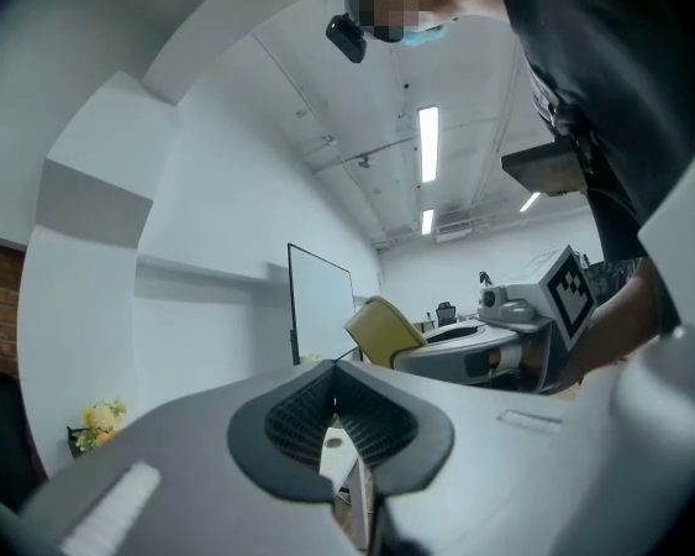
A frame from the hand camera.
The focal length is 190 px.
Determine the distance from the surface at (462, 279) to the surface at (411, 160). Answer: 2.90 meters
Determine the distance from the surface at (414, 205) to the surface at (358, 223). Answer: 1.03 meters
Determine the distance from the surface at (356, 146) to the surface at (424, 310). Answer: 3.48 meters
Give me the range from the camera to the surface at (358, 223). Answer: 3.25 meters
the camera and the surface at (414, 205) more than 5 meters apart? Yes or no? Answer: no
